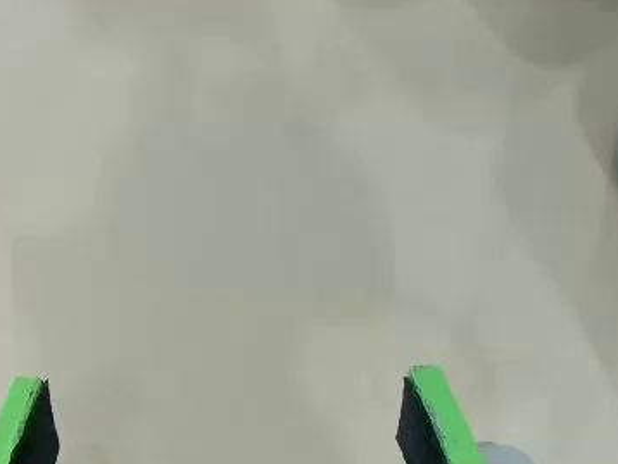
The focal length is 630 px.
Query: So how far away from us is point (135, 397) in this picture?
(a) 0.418m (b) 0.246m
Result: b
Query: So how far away from us is point (553, 28) in this picture?
(a) 0.409m (b) 0.171m (c) 0.111m (d) 0.265m
Result: d
Query: So how far away from us is point (608, 385) in this picture?
(a) 0.088m (b) 0.250m (c) 0.125m (d) 0.177m
Result: b
